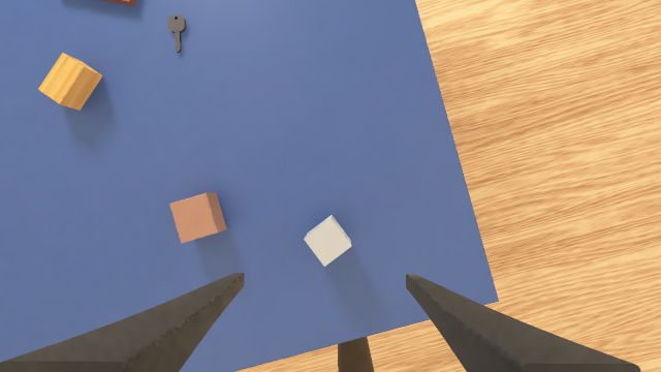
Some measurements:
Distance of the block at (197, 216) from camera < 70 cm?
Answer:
Yes.
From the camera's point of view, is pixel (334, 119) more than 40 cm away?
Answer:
No.
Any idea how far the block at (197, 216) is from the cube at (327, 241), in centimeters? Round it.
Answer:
14 cm.
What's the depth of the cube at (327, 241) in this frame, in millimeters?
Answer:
275 mm.
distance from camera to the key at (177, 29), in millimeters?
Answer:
310 mm.
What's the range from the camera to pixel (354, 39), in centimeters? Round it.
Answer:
31 cm.
